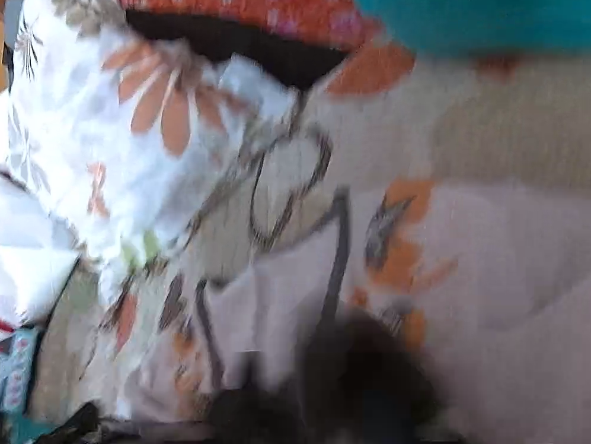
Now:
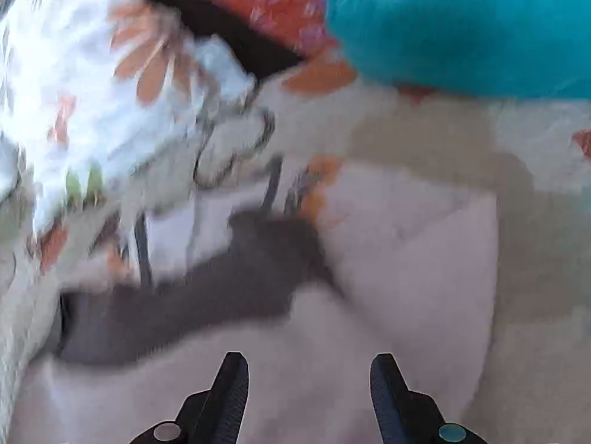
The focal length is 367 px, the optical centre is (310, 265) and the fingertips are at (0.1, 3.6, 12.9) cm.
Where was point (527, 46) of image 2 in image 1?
out of view
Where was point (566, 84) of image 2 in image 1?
out of view
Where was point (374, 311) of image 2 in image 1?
[509, 421]
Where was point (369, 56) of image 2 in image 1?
[422, 27]
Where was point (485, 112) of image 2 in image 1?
out of view
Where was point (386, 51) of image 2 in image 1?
[440, 14]
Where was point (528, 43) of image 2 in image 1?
out of view
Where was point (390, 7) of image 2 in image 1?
out of view
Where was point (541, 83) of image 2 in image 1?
out of view
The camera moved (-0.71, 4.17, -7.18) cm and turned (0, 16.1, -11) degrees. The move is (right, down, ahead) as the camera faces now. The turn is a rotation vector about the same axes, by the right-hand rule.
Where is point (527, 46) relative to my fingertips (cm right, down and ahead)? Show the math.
In image 1: out of view, so can't triangulate
Depth by eye ~ 17.6 cm
Right of the camera ~ 14.3 cm
Down from the camera ~ -14.4 cm
From the fingertips = (right, down, depth) - fingertips = (14.3, -14.4, 17.6) - (0.1, 3.6, 12.9) = (14.2, -18.0, 4.7) cm
Between the fingers? no
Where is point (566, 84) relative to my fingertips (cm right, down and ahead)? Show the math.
In image 1: out of view, so can't triangulate
Depth by eye ~ 18.6 cm
Right of the camera ~ 18.0 cm
Down from the camera ~ -12.7 cm
From the fingertips = (right, down, depth) - fingertips = (18.0, -12.7, 18.6) - (0.1, 3.6, 12.9) = (17.9, -16.3, 5.7) cm
Between the fingers? no
